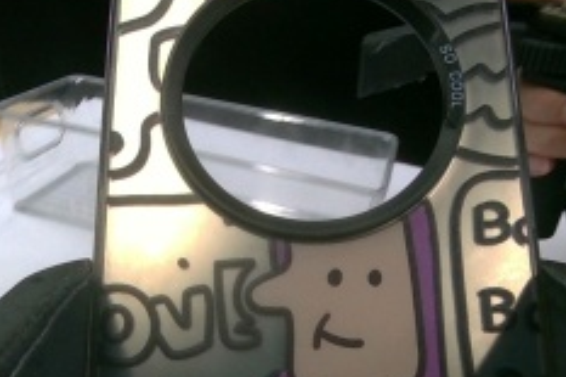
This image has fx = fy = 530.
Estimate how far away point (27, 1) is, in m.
1.194
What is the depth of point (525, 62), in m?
0.218
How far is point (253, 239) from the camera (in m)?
0.082
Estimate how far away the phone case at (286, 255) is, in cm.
8.3
